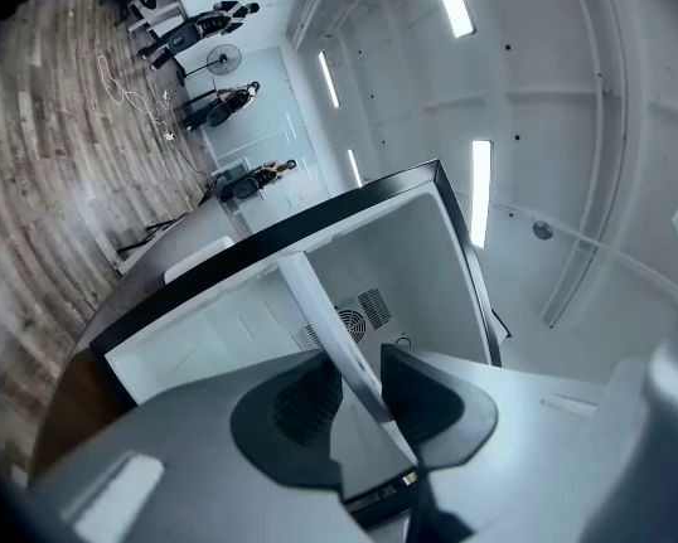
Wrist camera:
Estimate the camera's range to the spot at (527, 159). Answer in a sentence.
By my estimate, the spot at (527, 159) is 1.28 meters from the camera.

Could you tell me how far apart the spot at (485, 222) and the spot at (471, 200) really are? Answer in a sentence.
Taking depth into account, the spot at (485, 222) and the spot at (471, 200) are 0.27 meters apart.

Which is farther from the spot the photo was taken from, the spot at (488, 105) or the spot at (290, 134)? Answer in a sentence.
Measured from the camera, the farther of the spot at (488, 105) and the spot at (290, 134) is the spot at (290, 134).

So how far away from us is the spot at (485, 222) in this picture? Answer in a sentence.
From where the picture was taken, the spot at (485, 222) is about 1.55 meters away.

